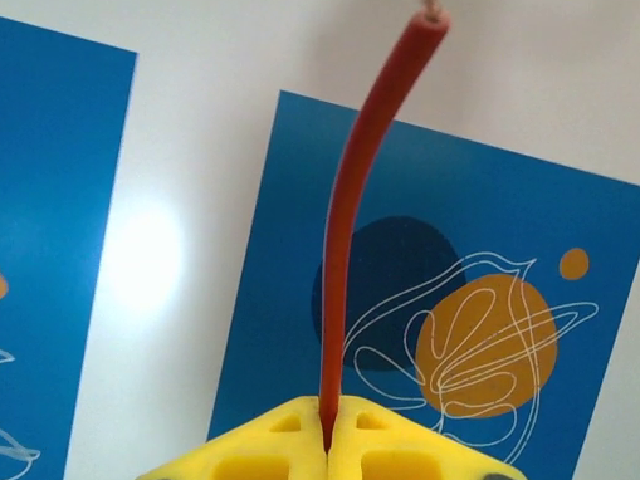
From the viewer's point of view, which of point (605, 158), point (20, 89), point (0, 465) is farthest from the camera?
point (605, 158)

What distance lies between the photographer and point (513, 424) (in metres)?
0.536

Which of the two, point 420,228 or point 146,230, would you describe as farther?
point 420,228

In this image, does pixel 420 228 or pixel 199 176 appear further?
pixel 420 228

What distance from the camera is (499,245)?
1.641ft

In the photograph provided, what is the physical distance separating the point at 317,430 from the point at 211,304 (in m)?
0.394

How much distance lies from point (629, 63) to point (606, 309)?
258 mm

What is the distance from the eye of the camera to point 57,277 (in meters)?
0.430

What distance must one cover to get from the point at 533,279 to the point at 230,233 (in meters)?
0.314

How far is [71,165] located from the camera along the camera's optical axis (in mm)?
418

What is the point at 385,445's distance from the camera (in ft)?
0.239

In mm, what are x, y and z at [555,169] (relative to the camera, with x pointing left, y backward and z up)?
(-238, -498, 72)

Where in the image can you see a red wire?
(352, 218)

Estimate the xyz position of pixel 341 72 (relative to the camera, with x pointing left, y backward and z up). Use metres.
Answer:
(-0.019, -0.447, 0.152)

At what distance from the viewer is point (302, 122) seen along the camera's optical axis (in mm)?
447

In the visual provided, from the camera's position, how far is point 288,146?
449mm

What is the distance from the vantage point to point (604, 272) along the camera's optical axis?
0.526m

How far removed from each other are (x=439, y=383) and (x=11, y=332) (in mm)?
409
